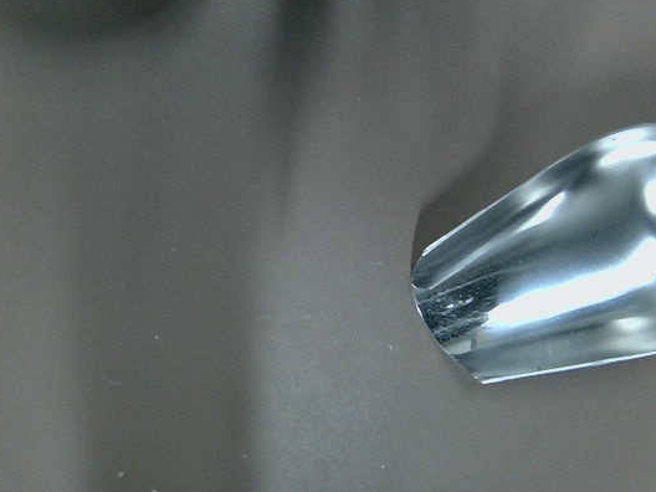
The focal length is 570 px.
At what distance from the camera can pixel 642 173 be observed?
238mm

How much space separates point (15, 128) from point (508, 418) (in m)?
0.272

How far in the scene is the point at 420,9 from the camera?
0.832ft

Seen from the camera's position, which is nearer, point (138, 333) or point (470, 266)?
point (470, 266)

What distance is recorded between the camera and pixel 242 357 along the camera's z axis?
28.2 cm

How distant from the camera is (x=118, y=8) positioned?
257mm

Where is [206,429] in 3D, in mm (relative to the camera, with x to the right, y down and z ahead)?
(-61, 92, 289)

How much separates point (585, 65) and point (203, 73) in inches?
6.77

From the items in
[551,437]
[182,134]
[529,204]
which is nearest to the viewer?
[529,204]

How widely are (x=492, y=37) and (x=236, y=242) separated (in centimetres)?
14.9

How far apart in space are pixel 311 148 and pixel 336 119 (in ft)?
0.056

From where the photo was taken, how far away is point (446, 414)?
28.4 cm

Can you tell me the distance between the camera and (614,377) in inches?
11.00

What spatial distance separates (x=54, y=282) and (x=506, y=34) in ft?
0.785

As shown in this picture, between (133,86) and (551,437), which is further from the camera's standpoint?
(551,437)

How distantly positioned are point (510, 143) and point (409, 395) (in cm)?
13.0

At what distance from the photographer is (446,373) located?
281 mm

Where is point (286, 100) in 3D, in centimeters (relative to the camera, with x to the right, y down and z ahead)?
(-1.9, -6.6, 26.1)

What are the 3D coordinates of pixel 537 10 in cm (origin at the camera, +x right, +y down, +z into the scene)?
(9.3, -10.4, 25.2)

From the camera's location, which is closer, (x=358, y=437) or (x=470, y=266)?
(x=470, y=266)

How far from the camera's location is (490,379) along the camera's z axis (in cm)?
26.6

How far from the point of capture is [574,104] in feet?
0.849

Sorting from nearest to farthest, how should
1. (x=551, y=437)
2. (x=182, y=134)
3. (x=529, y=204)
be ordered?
(x=529, y=204) → (x=182, y=134) → (x=551, y=437)
